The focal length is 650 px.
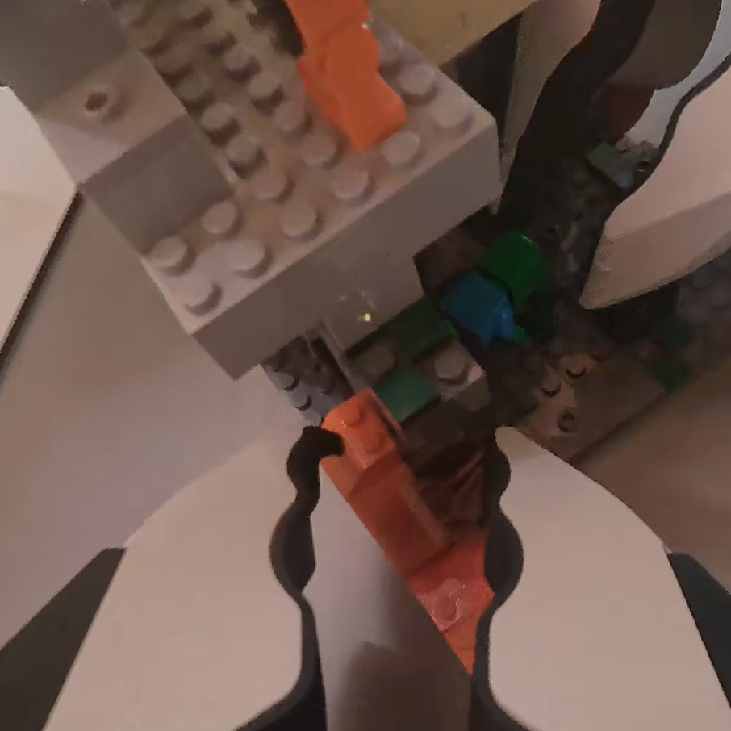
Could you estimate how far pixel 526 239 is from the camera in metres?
0.166

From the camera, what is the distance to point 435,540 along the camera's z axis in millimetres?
142

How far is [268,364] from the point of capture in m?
0.141

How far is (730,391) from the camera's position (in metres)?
0.160

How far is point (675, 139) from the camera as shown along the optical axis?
0.128 metres

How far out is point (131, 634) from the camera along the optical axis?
0.248 feet
